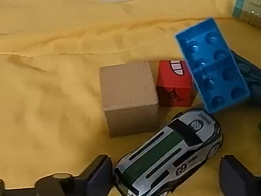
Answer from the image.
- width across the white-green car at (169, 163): 2.9 centimetres
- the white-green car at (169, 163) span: 6.2 centimetres
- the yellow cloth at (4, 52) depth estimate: 21.9 centimetres
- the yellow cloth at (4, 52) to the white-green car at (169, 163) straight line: 15.6 centimetres
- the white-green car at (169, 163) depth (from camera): 15.2 centimetres
